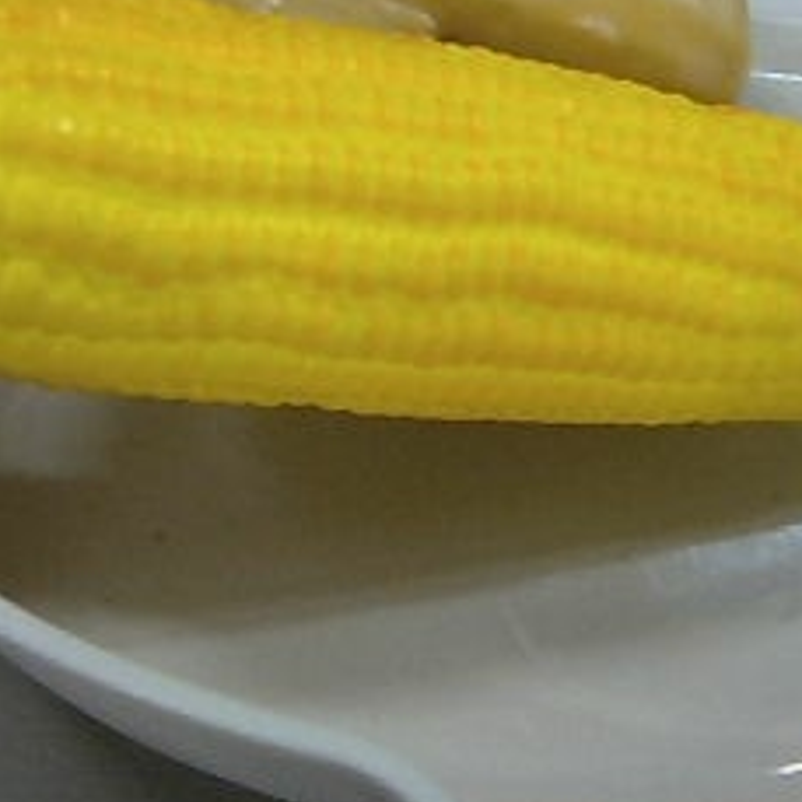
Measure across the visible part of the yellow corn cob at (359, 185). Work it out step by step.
True size ≈ 4.8 cm
Edge pixels: (328, 403), (381, 32)
Size in pixels = √((381 - 328)² + (403 - 32)²) = 375 px
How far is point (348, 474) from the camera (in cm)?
23.8
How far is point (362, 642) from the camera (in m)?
0.229
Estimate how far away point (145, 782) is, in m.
0.221
